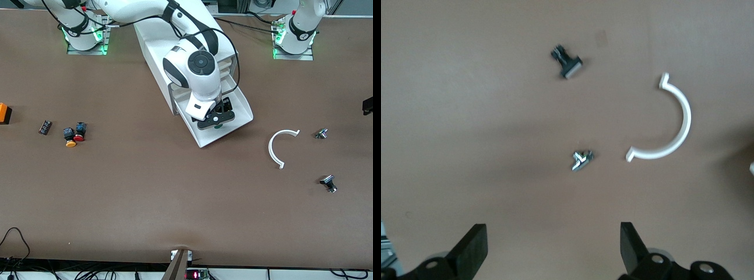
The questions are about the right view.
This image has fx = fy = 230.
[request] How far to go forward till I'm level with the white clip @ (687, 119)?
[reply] 308 millimeters forward.
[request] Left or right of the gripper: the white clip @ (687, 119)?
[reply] That's right.
